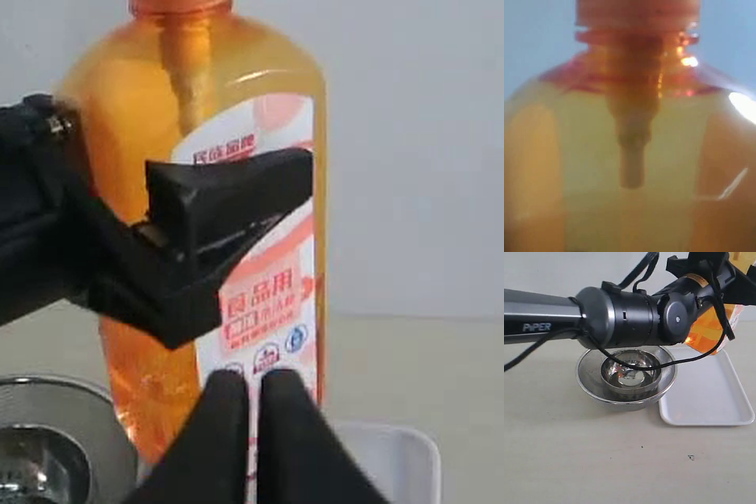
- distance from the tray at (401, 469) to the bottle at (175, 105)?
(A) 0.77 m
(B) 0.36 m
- (B)
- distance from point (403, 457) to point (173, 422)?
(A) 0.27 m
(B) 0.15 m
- (A)
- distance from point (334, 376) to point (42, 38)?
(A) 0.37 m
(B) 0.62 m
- (A)
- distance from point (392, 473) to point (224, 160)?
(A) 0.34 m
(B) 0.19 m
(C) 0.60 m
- (A)
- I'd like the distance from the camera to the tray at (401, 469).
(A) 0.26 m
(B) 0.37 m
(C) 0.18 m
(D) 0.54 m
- (D)
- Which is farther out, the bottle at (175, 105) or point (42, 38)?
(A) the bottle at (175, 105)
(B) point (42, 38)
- (B)
